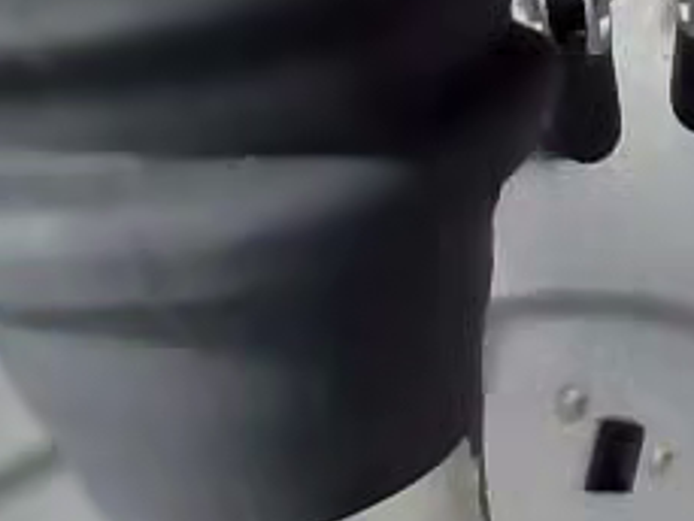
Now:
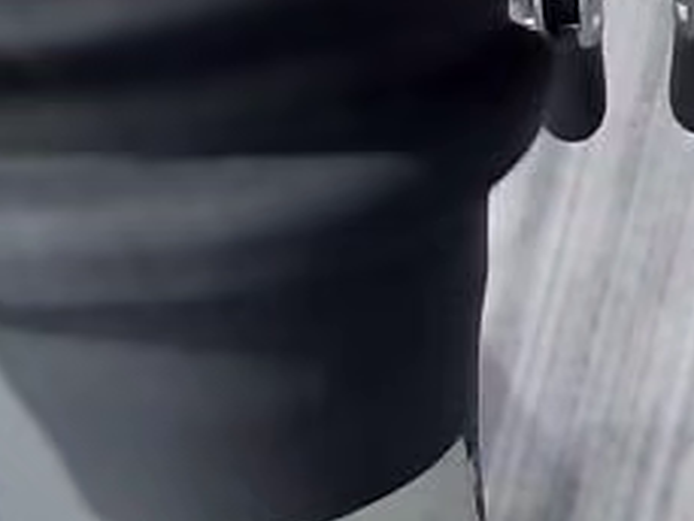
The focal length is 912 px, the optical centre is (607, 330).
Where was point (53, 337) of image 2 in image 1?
on the gripper
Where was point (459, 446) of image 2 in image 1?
on the gripper
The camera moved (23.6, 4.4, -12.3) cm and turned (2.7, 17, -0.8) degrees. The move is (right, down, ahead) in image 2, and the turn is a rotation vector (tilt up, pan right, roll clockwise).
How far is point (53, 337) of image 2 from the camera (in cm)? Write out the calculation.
Same point in image 1: it moves with the camera, so can't triangulate
Depth ≈ 5.0 cm
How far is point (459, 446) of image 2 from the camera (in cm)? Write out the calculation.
Same point in image 1: it moves with the camera, so can't triangulate
Depth ≈ 6.4 cm
